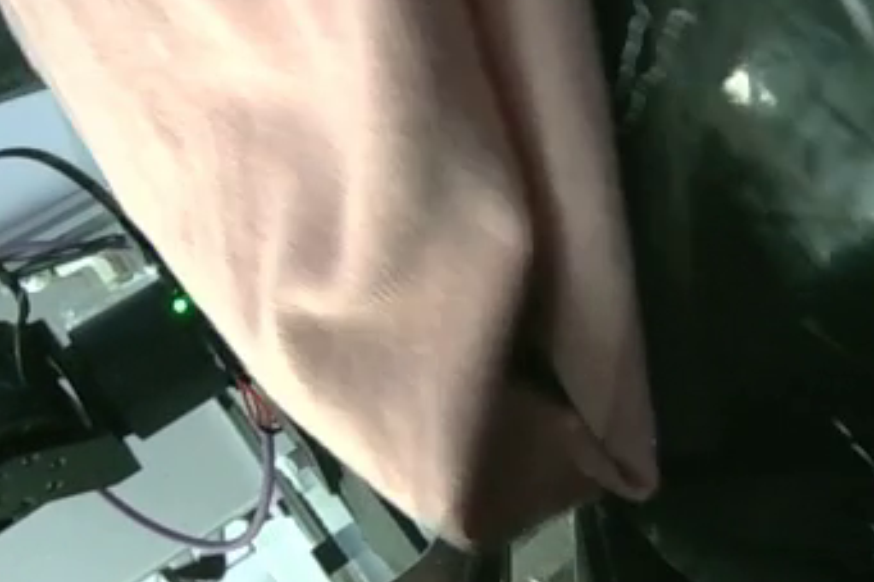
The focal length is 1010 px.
> Find the pink cloth. Give the pixel, then the depth in inches. Not visible? Then just say 'absent'.
[339, 124], 3.5 inches
